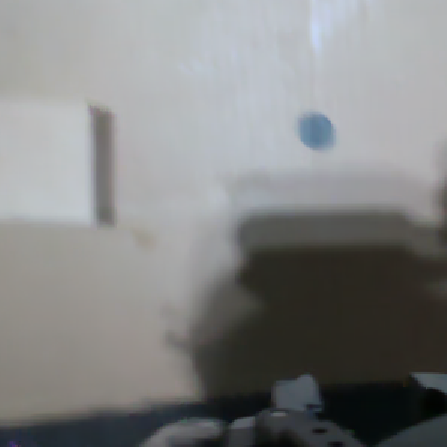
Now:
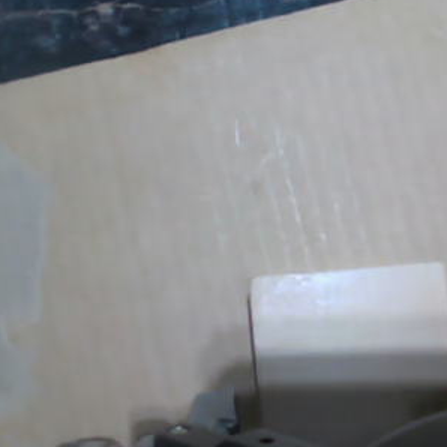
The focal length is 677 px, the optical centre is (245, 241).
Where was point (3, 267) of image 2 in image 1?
out of view
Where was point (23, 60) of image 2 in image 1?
out of view
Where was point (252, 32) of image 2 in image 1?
out of view
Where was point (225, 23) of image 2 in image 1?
out of view
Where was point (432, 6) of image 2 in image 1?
out of view
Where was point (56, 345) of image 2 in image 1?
out of view
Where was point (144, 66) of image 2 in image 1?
out of view
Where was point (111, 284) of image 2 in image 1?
out of view
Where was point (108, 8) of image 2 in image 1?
out of view
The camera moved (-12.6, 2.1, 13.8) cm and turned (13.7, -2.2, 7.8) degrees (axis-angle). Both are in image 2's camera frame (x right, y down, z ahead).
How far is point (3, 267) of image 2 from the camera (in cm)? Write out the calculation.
In image 1: out of view, so can't triangulate
Depth ≈ 27.1 cm
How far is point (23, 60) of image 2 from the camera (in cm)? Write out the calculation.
In image 1: out of view, so can't triangulate
Depth ≈ 27.9 cm
